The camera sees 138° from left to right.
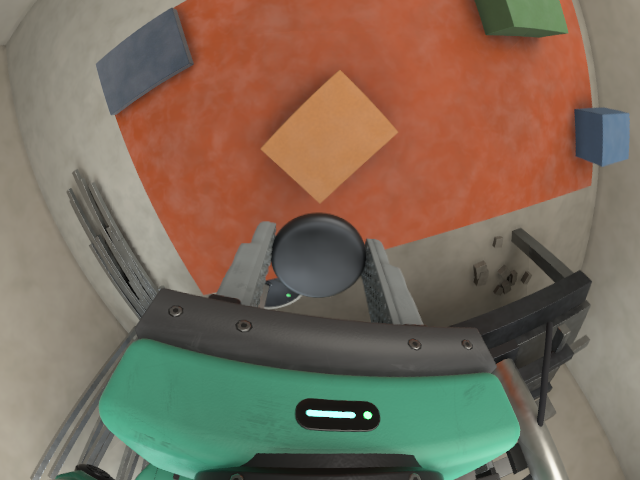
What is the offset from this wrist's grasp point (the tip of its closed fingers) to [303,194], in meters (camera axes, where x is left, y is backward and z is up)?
(0.032, -0.358, 0.093)

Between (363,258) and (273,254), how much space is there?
0.168ft

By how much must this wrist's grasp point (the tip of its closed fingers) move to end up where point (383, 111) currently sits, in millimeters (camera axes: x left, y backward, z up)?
(-118, -280, 241)

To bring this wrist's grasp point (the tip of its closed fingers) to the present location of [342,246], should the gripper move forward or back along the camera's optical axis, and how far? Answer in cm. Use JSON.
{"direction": "back", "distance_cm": 1.9}

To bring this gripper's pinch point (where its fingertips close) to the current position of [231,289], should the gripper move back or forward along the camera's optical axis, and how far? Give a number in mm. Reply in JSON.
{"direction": "back", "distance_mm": 67}

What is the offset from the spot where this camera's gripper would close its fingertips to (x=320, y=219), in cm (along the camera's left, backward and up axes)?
(-0.1, 2.6, 1.3)

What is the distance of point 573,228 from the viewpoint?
5.110 ft

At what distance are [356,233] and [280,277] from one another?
0.052 m

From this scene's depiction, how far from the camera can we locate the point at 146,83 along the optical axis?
1.251 ft

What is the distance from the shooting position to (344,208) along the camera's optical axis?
1.761ft

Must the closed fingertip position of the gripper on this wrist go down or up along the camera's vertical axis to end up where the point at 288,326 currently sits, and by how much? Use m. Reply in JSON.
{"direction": "down", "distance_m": 0.022}

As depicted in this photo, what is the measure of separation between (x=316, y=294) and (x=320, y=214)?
0.168 feet

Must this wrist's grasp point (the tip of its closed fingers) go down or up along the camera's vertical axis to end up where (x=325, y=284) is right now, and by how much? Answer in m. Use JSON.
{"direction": "down", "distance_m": 0.024}

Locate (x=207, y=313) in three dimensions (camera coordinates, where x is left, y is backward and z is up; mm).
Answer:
(32, -69, -21)

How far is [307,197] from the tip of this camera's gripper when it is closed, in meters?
0.372

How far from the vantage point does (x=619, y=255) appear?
120.8cm

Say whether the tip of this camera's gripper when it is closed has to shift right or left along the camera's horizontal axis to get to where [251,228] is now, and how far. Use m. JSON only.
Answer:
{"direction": "left", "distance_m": 0.146}

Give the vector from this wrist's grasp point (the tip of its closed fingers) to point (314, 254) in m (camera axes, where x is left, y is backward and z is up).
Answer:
(0.003, 0.017, -0.005)

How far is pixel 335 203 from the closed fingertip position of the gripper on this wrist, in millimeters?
376

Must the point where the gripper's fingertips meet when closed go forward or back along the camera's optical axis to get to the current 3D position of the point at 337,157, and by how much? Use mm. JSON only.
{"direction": "forward", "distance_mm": 226}
